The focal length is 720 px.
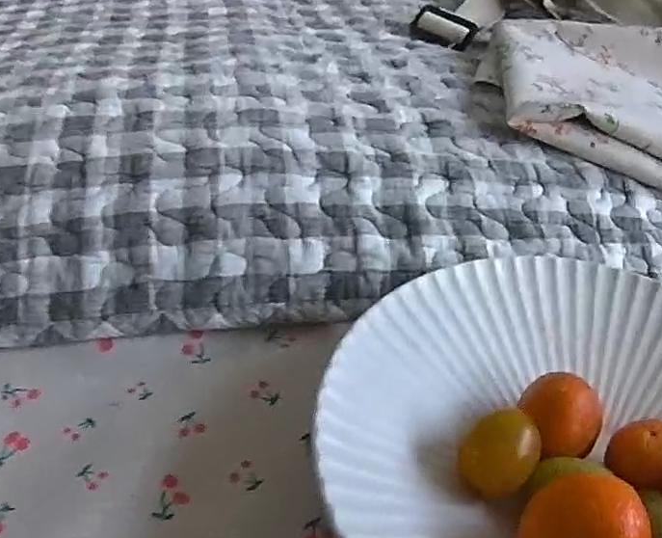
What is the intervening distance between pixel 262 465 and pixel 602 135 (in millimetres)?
255

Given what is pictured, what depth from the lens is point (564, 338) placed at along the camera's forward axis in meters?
0.300

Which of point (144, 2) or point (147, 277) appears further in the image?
point (144, 2)

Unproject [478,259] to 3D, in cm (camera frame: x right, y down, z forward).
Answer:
(6.4, -0.5, 31.0)

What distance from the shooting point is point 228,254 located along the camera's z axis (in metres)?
0.320

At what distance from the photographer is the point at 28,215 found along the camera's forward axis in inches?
12.39

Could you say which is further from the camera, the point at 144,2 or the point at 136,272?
the point at 144,2

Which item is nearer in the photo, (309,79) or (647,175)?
(647,175)

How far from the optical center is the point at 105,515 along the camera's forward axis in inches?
9.51

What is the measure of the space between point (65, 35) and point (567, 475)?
0.472 metres

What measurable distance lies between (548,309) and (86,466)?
20.5 centimetres

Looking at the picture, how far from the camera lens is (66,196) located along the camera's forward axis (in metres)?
0.322

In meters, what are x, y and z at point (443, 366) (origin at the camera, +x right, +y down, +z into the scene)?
(0.044, 0.038, 0.279)

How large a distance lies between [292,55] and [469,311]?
9.26 inches

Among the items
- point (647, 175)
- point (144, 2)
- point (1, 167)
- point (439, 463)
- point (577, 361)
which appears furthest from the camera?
point (144, 2)

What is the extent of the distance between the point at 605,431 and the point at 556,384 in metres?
0.045

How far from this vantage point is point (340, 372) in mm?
252

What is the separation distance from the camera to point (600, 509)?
19.5 cm

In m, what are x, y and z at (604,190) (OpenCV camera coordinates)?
(0.145, -0.046, 0.367)

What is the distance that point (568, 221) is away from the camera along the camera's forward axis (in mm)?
348

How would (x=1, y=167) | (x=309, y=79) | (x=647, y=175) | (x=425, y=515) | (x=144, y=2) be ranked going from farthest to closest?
(x=144, y=2) > (x=309, y=79) > (x=647, y=175) > (x=1, y=167) > (x=425, y=515)

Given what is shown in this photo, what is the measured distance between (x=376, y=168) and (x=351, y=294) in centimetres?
6.9

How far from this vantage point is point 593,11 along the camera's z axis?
570 mm
